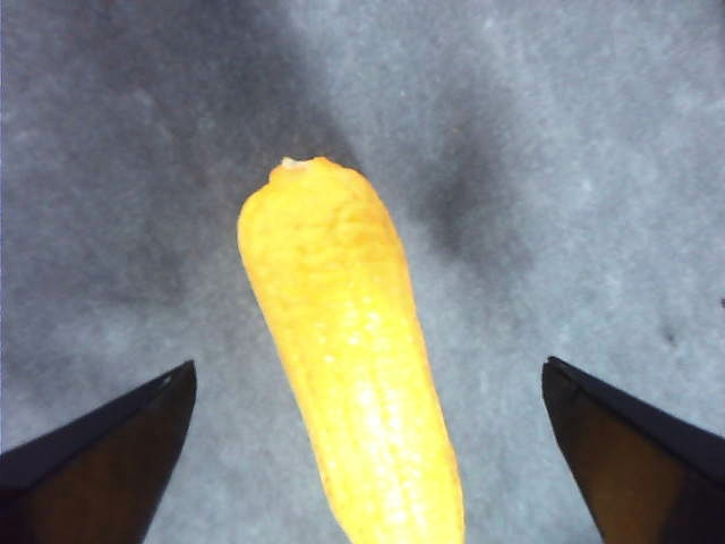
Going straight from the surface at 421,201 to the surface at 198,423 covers 3.9 inches.
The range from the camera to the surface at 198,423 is 6.4 inches.
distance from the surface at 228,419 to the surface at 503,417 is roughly 3.6 inches
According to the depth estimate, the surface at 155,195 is 6.1 inches from the camera.
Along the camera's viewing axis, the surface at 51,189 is 5.9 inches out.
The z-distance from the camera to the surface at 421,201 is 6.6 inches.
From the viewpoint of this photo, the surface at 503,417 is 7.1 inches away.
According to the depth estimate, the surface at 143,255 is 6.1 inches from the camera.
